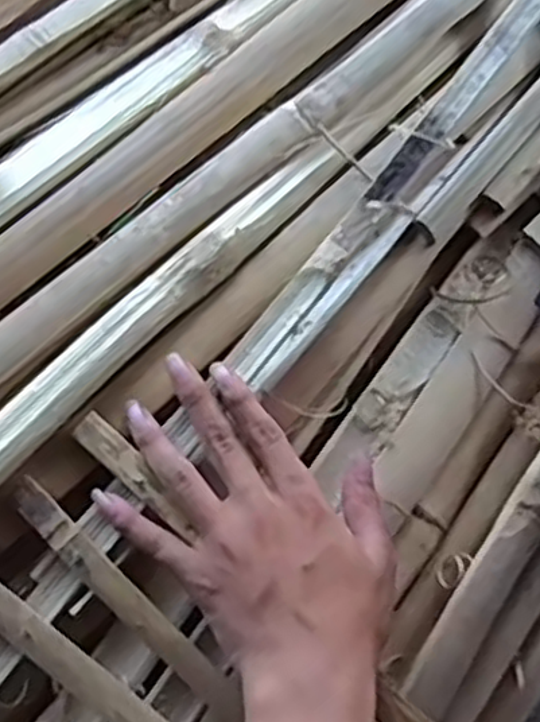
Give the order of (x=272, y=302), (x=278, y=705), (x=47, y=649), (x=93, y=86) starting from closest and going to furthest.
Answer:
(x=278, y=705)
(x=47, y=649)
(x=272, y=302)
(x=93, y=86)

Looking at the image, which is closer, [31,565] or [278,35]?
[31,565]

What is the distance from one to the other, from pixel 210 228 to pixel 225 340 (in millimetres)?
65

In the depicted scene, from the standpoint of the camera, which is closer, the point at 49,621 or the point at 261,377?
the point at 49,621

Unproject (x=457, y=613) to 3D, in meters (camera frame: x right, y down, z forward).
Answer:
(0.104, 0.142, 0.487)

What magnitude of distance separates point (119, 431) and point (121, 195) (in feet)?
0.438

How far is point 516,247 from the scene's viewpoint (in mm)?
540

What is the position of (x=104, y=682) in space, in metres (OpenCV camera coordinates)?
(-0.084, 0.163, 0.428)

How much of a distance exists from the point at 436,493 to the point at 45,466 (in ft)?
0.726

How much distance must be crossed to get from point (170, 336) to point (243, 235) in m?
0.070

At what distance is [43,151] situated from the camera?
19.12 inches

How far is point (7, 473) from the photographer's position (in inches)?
17.06

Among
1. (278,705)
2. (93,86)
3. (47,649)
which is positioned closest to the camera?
(278,705)

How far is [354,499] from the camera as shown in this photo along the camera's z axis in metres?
0.458

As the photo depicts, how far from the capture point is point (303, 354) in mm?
510

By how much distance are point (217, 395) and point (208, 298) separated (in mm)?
62

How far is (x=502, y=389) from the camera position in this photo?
20.34 inches

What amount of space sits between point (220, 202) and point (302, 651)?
24.7 cm

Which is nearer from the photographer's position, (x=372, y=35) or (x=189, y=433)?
(x=189, y=433)

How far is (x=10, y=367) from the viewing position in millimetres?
457

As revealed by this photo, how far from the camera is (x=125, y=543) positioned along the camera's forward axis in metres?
0.448

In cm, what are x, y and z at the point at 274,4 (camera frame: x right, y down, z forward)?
(0.1, -21.3, 53.6)

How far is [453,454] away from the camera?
507 millimetres
